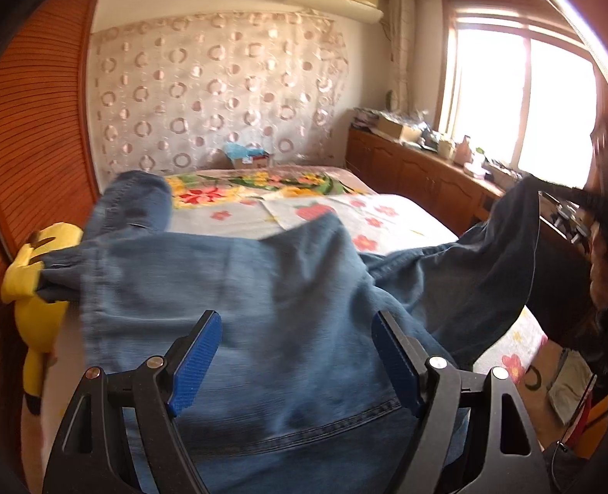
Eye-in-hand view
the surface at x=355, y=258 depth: 0.8 ft.
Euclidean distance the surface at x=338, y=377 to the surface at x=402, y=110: 7.7 ft.
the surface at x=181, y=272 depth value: 0.6 ft.
